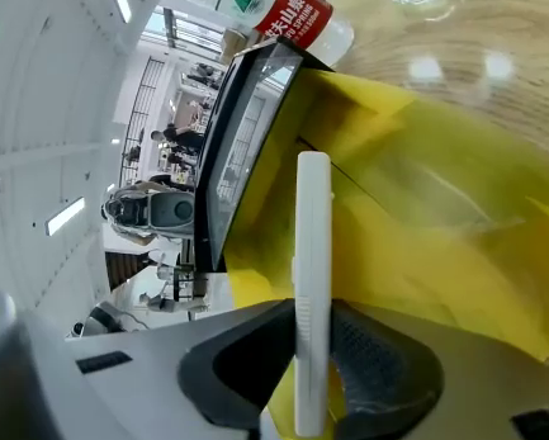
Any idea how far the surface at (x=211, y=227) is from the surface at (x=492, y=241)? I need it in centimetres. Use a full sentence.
distance from the surface at (x=211, y=227) to the surface at (x=492, y=241) is roughly 23.8 cm

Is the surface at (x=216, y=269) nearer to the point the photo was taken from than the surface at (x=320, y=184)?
nope

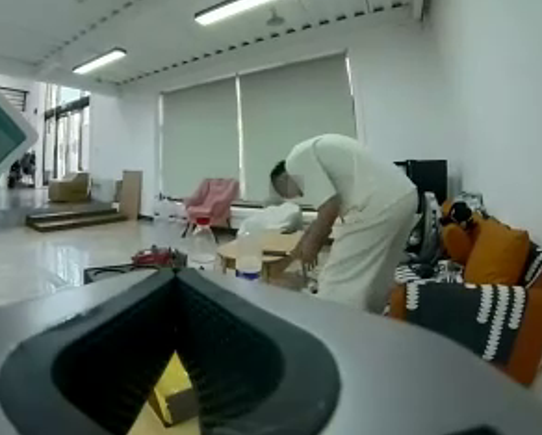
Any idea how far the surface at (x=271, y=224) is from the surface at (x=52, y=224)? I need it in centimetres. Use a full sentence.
distance from the surface at (x=271, y=224) to the surface at (x=52, y=224) is roughly 341.0 cm

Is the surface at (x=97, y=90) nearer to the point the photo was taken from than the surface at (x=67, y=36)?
nope

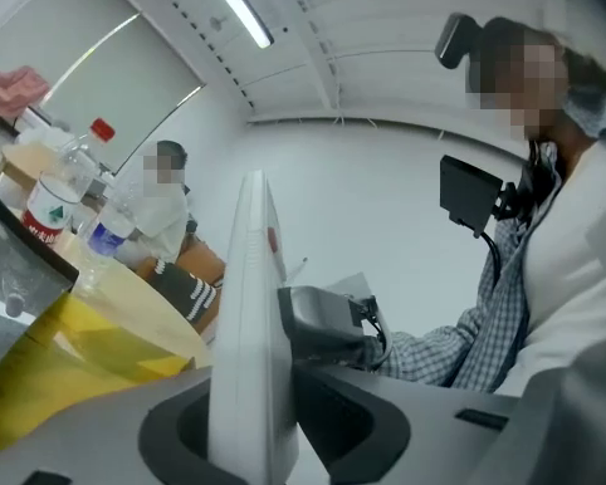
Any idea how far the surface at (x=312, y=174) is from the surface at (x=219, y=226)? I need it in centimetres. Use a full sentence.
distance from the surface at (x=312, y=174) to the surface at (x=219, y=226) is roughly 114.0 cm

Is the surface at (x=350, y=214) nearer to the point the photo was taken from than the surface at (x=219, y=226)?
yep

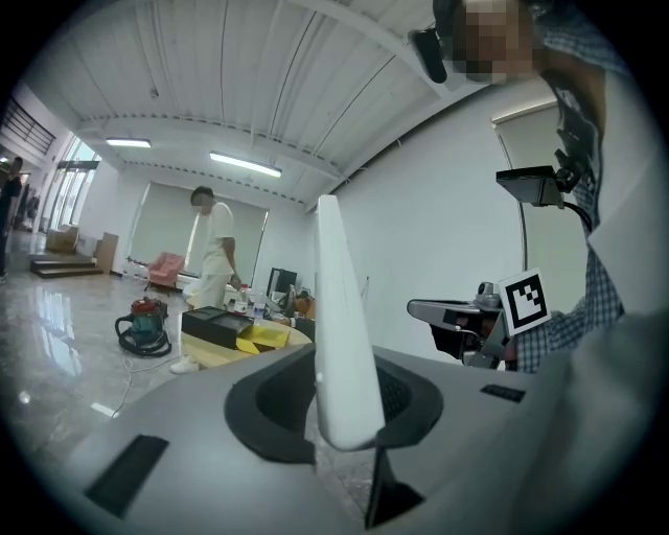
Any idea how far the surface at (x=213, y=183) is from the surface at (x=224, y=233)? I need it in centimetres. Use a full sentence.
distance from the surface at (x=213, y=183) to the surface at (x=224, y=233) is roughly 349.4 cm

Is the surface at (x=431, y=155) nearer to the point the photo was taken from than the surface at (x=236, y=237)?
yep

